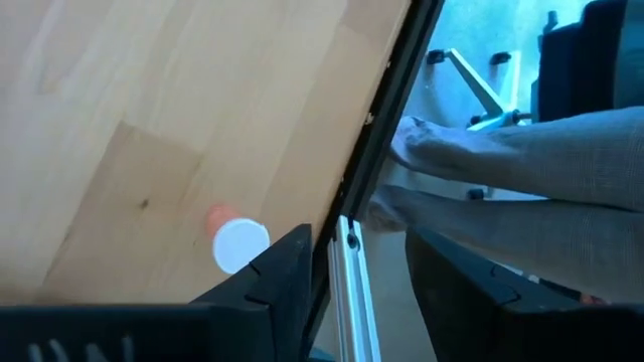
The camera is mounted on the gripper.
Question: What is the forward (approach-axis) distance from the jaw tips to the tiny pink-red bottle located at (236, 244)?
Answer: Around 2.9 centimeters forward.

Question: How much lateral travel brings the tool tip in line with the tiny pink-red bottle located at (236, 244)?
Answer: For the tiny pink-red bottle located at (236, 244): 4.9 centimeters left.

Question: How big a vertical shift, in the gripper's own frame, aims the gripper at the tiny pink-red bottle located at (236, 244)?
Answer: Around 1.9 centimeters down, I think.

